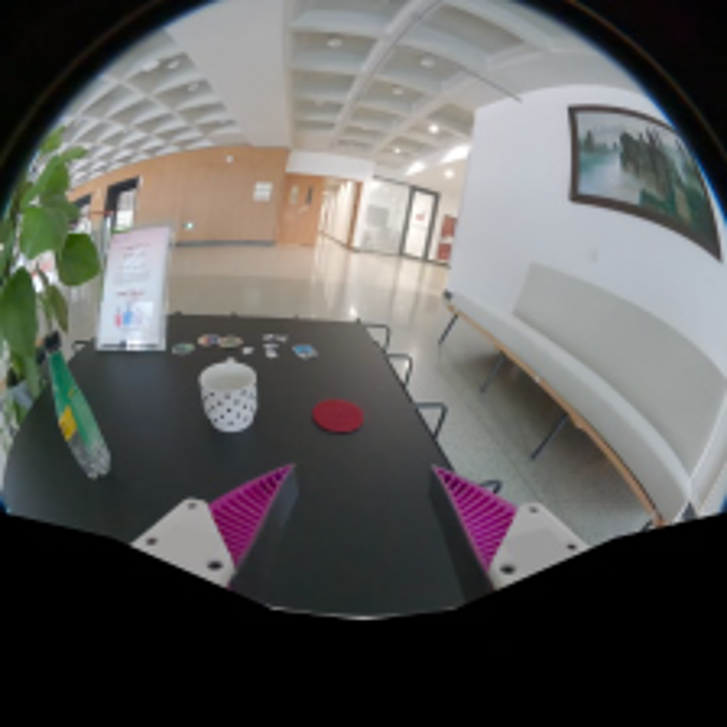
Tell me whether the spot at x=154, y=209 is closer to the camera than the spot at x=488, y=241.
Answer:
No.
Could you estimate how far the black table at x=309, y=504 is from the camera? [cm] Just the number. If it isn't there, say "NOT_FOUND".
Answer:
31.8
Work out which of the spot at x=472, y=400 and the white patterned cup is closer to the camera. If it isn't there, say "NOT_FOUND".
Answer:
white patterned cup
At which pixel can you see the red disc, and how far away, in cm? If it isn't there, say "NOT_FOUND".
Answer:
x=335, y=413, 49.5 cm
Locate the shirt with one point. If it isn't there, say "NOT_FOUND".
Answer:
NOT_FOUND
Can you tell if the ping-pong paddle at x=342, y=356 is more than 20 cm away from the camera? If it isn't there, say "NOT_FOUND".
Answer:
NOT_FOUND
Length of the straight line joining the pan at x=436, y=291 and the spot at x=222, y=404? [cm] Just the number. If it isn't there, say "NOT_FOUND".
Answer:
NOT_FOUND
